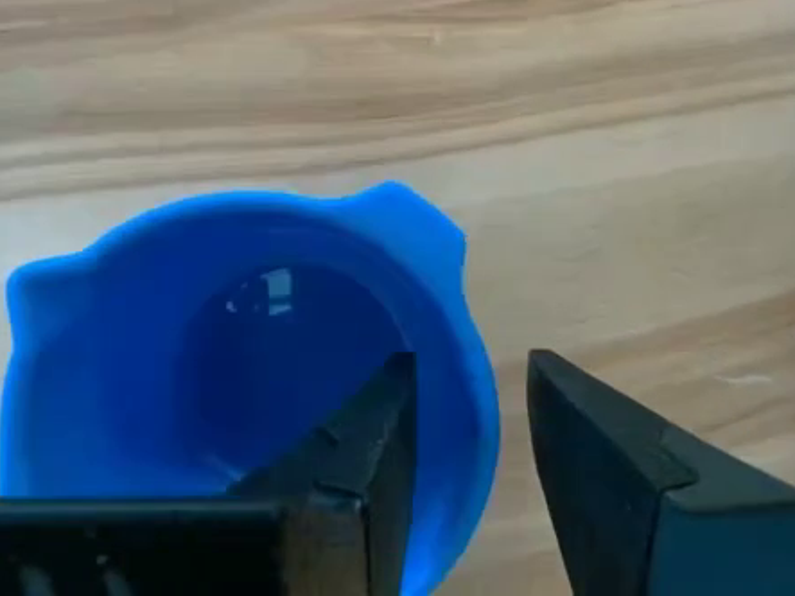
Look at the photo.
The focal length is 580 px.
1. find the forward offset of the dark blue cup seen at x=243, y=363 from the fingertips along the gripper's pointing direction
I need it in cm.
1.4 cm
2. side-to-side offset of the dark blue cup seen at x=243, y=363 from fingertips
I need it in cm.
left: 4.9 cm
